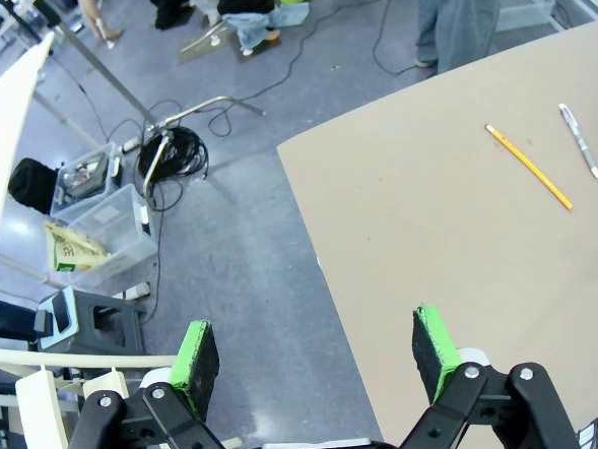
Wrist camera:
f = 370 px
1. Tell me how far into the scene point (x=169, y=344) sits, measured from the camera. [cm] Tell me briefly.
In this image, the depth of point (x=169, y=344) is roughly 155.5 cm.
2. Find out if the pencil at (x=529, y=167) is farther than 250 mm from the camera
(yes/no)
Yes.
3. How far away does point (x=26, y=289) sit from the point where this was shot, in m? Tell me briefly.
In camera coordinates, point (x=26, y=289) has a depth of 2.021 m.
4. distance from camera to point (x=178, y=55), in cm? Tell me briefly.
The distance between the lens and point (x=178, y=55) is 236.0 cm.
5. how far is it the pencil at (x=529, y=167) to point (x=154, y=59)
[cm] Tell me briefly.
The pencil at (x=529, y=167) and point (x=154, y=59) sit about 271.2 cm from each other.
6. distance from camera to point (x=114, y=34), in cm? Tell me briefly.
The distance between the lens and point (x=114, y=34) is 277.7 cm.
